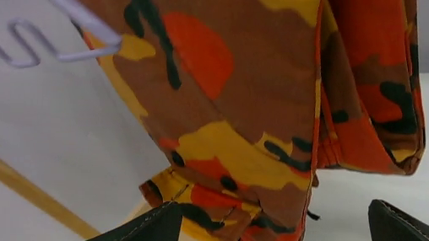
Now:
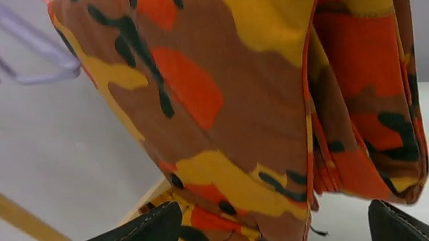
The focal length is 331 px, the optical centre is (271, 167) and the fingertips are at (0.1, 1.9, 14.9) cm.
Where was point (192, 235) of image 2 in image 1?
[193, 212]
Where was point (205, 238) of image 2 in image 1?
[206, 214]
